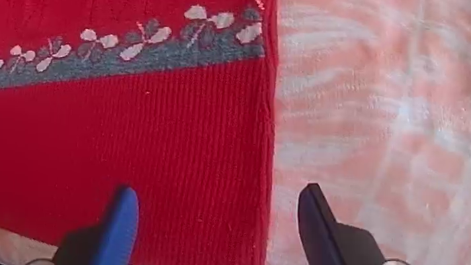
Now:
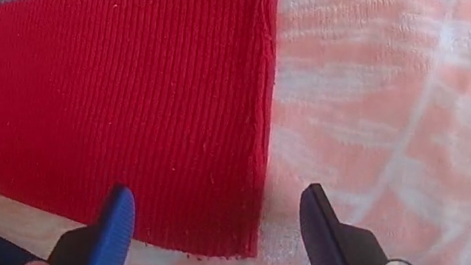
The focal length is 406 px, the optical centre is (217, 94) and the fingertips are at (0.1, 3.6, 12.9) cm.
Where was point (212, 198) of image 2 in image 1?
[229, 240]
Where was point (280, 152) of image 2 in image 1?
[279, 205]
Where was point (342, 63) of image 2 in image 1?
[325, 136]
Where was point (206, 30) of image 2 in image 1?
[221, 112]
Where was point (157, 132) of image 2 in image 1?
[184, 192]
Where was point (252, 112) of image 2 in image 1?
[258, 176]
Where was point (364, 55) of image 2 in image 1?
[341, 130]
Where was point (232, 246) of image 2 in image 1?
out of view
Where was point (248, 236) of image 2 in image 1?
out of view
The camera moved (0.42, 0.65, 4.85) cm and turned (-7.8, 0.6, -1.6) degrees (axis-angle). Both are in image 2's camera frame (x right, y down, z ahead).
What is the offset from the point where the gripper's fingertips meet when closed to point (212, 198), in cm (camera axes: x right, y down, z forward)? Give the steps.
Same point in image 1: (229, 240)
Lens distortion: too large to triangulate
Estimated depth ≈ 14.2 cm
Right of the camera = (x - centre x) · depth / focal length = (212 - 217) · 14.2 / 406 = -0.2 cm
Down from the camera = (y - centre y) · depth / focal length = (198 - 94) · 14.2 / 406 = 3.6 cm
Offset = (right, down, depth) - fingertips = (-0.2, 3.6, 14.2) - (0.1, 3.6, 12.9) = (-0.3, 0.0, 1.3) cm
Between the fingers? maybe
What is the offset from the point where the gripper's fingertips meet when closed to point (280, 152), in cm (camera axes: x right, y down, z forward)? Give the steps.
Same point in image 1: (279, 205)
Lens distortion: small
With the camera's turn undone = (279, 205) rotated by (7.8, -0.6, 1.6) degrees = (271, 149)
Parallax in x = 271 - 280 = -9 px, too small to triangulate
Estimated depth ≈ 13.9 cm
Right of the camera = (x - centre x) · depth / focal length = (280 - 217) · 13.9 / 406 = 2.2 cm
Down from the camera = (y - centre y) · depth / focal length = (152 - 94) · 13.9 / 406 = 2.0 cm
Offset = (right, down, depth) - fingertips = (2.2, 2.0, 13.9) - (0.1, 3.6, 12.9) = (2.1, -1.6, 1.0) cm
Between the fingers? maybe
